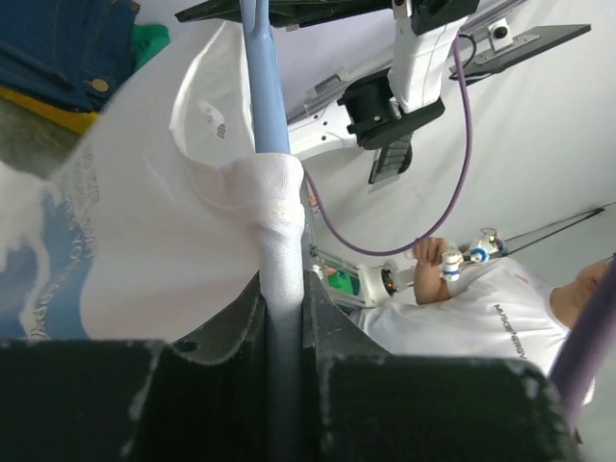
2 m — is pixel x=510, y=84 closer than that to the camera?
yes
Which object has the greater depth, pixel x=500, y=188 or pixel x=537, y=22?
The farther one is pixel x=500, y=188.
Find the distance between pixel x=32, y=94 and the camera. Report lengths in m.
Depth: 0.433 m.
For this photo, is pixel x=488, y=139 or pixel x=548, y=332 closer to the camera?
Pixel x=548, y=332, by the look of it.
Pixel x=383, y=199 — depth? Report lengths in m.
It's 1.477 m away.
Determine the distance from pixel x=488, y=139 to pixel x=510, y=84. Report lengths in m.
Just about 0.235 m.
